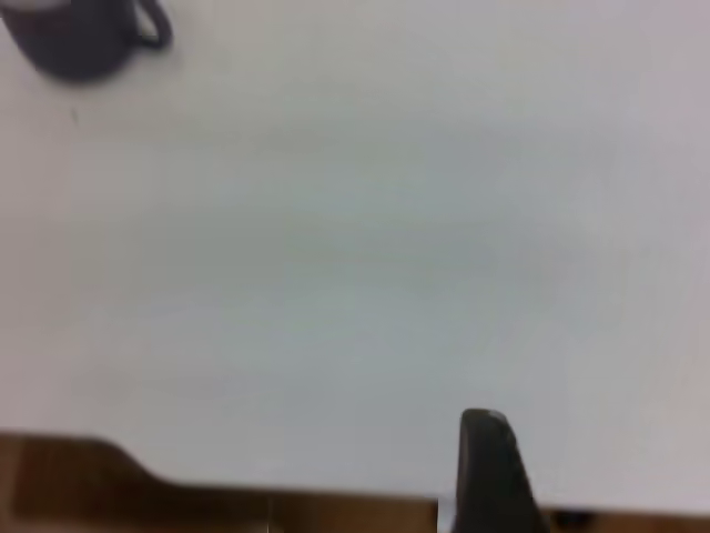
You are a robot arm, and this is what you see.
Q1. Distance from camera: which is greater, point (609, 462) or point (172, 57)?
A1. Point (172, 57)

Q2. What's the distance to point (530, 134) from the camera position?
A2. 52.3 centimetres

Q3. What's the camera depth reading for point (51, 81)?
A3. 55.4 centimetres

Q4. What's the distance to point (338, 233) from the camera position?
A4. 49.9 centimetres

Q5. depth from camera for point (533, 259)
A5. 48.7 centimetres

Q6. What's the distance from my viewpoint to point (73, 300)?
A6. 48.6 centimetres

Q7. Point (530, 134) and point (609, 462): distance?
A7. 24.6 centimetres

